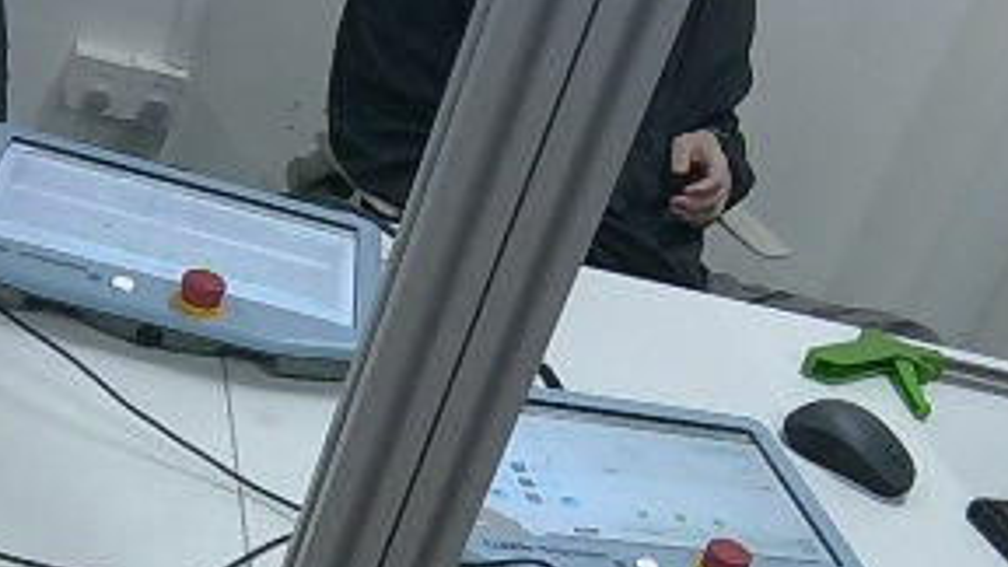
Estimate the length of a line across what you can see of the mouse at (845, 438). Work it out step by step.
Real size ≈ 10.5 cm
Edges: (792, 412), (914, 473)
Apparent size = √((914 - 792)² + (473 - 412)²) = 136 px
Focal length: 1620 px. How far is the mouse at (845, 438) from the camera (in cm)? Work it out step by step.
Distance from the camera = focal length × real size / apparent size = 1620 × 10.5 / 136 = 125.1 cm
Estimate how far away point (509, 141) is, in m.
0.543
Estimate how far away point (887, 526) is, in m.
1.200
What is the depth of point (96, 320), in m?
1.051
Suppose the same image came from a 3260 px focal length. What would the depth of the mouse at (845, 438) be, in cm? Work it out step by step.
Distance from the camera = focal length × real size / apparent size = 3260 × 10.5 / 136 = 251.7 cm
